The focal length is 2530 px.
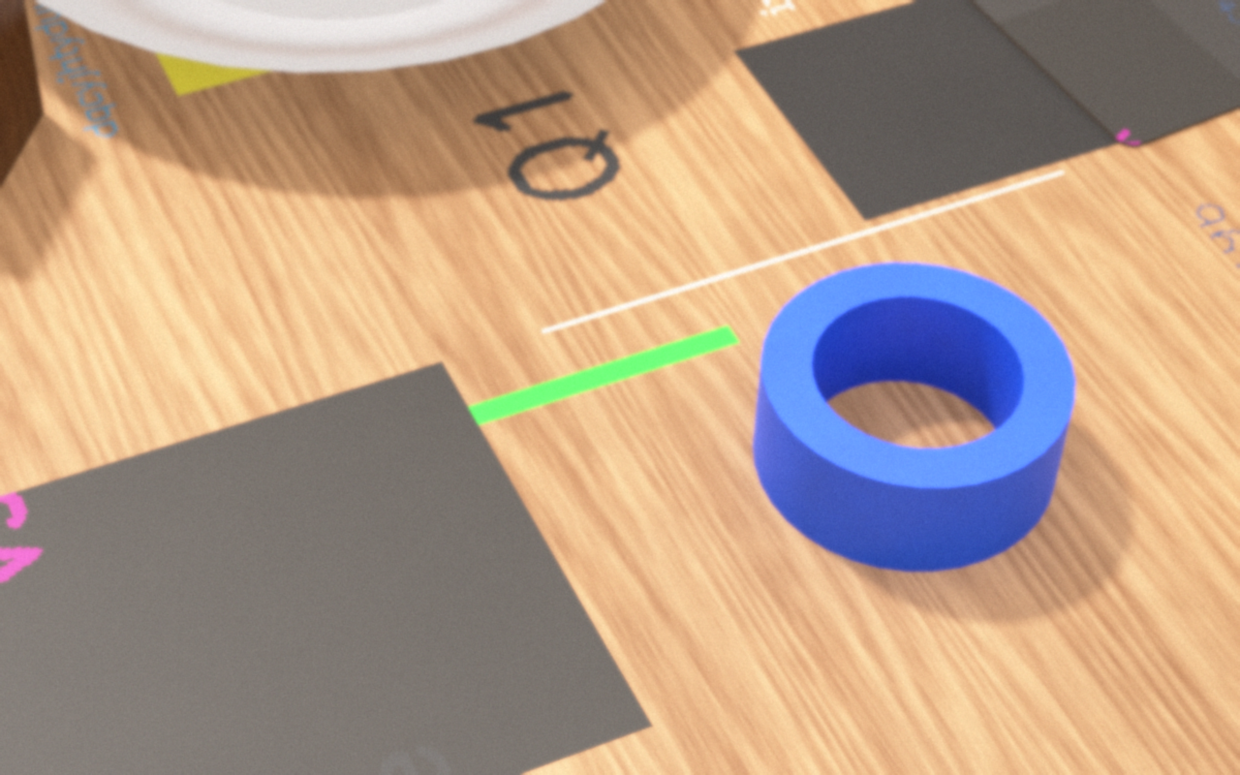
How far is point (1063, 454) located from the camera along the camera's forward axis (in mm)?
396

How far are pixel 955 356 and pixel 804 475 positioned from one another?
1.55 inches

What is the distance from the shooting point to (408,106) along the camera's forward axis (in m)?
0.450

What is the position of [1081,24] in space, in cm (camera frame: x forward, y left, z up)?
(47.0, -8.6, 6.7)

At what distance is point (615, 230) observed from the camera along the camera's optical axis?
1.408 feet

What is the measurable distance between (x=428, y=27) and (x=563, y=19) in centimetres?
2.5

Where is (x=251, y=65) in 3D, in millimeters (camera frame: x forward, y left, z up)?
(424, 62, 54)

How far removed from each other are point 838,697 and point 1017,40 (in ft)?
0.512

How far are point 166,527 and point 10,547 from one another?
0.076 ft

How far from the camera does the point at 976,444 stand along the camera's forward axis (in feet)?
1.218

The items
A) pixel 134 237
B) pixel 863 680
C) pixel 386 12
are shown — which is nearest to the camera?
pixel 863 680

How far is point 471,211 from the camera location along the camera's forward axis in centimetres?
43.1

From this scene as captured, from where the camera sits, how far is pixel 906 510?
0.369 m

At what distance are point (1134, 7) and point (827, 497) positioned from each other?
0.149 m

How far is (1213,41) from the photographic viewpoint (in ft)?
1.536

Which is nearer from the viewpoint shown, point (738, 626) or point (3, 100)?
point (738, 626)

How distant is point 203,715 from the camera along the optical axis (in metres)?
0.357

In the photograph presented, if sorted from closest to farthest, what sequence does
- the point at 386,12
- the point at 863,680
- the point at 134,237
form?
the point at 863,680, the point at 134,237, the point at 386,12

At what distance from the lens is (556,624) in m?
0.370

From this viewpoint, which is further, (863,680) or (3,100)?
(3,100)

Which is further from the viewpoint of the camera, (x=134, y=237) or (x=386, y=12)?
(x=386, y=12)

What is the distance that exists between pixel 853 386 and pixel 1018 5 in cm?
10.6

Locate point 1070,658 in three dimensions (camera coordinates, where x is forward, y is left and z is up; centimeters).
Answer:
(36.8, -6.6, -3.9)
